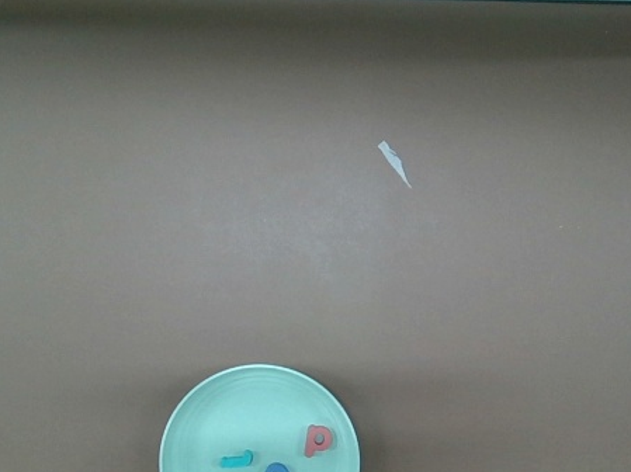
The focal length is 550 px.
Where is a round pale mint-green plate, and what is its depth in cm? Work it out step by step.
Location: (257, 409)
Edge pixels: (159, 462), (359, 462)
Apparent size = 359 − 159 = 200 px
True size ≈ 19.7 cm
Distance from the camera = focal length × true size / apparent size = 550 × 19.7 / 200 = 54.2 cm
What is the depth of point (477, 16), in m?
0.548
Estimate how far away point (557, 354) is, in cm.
56.3
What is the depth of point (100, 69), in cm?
54.4
